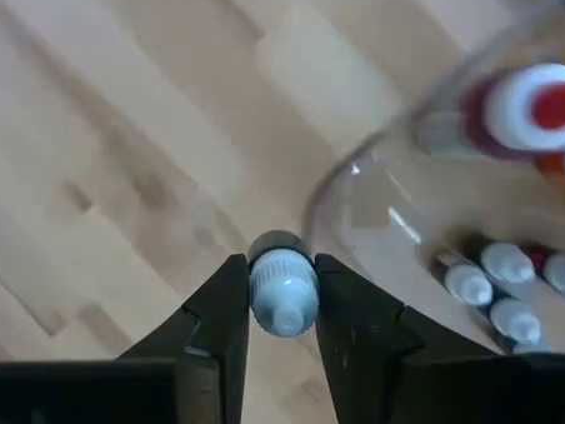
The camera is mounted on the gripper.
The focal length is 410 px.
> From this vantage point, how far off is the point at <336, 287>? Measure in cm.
9.0 cm.
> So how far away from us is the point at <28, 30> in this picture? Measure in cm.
23.3 cm.
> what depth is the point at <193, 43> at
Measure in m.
0.232 m.
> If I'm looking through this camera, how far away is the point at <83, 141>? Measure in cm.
24.1 cm.
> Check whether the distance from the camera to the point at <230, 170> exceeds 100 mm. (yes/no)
Yes.
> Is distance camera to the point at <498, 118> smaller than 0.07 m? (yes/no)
No.
